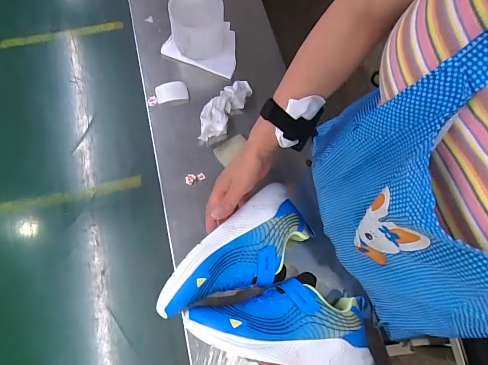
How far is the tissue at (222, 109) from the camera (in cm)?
57.1
